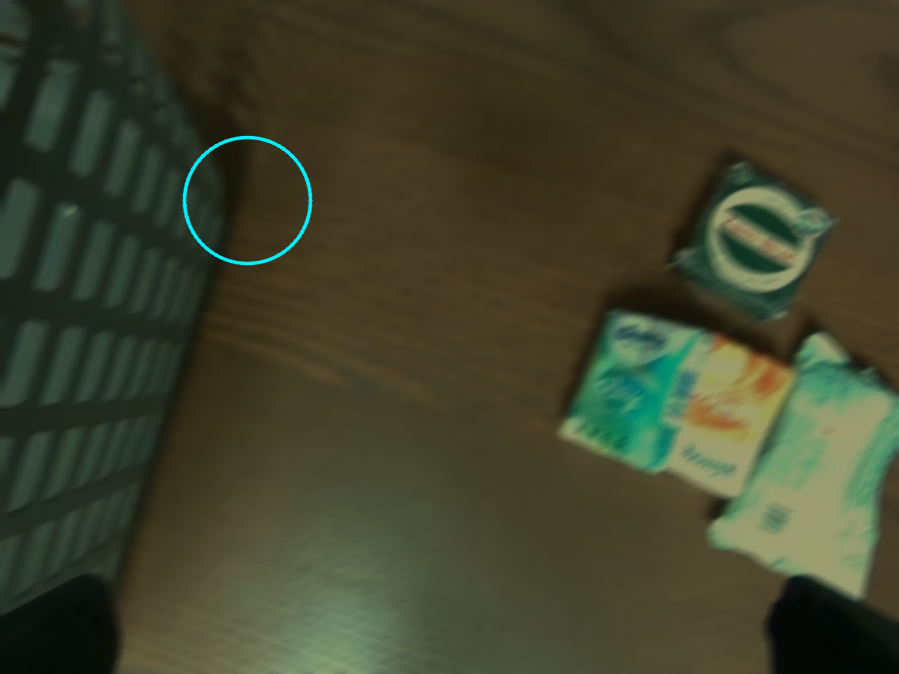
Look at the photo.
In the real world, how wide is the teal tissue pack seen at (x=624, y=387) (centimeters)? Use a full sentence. Edge to edge, the teal tissue pack seen at (x=624, y=387) spans 5.3 centimeters.
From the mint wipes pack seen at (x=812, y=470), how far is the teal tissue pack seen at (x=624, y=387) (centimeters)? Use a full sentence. The mint wipes pack seen at (x=812, y=470) and the teal tissue pack seen at (x=624, y=387) are 10.9 centimeters apart.
